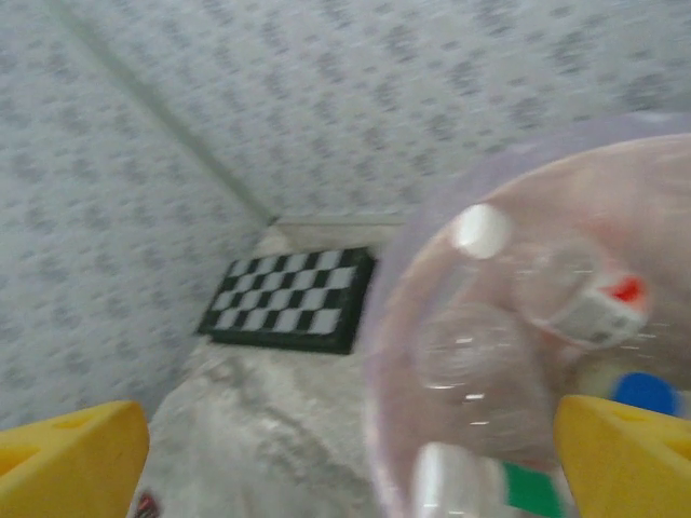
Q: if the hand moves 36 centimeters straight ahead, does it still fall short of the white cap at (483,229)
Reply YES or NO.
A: NO.
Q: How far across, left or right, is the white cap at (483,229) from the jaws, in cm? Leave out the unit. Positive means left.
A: -8.3
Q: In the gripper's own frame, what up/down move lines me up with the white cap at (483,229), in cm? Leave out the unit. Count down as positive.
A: 2.1
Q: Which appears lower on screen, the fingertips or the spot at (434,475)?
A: The spot at (434,475).
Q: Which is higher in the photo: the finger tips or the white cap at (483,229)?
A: The white cap at (483,229).
